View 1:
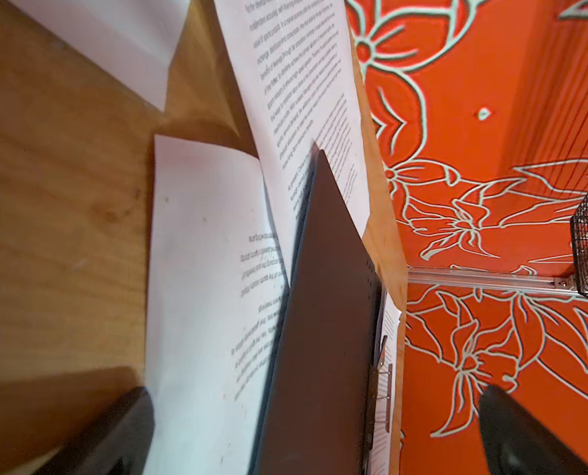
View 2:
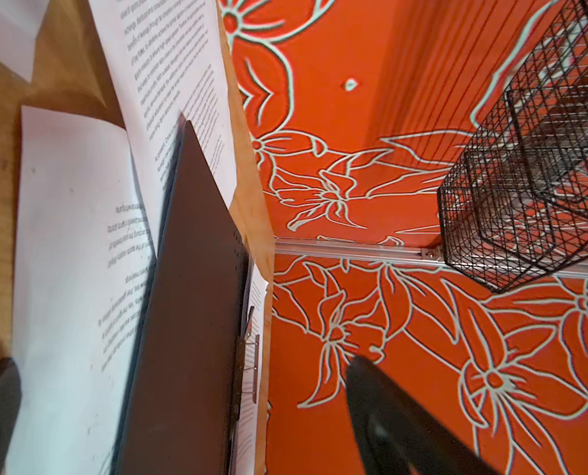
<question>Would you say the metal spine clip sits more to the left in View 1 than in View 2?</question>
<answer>no</answer>
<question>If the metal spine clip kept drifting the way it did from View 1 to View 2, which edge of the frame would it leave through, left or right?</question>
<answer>left</answer>
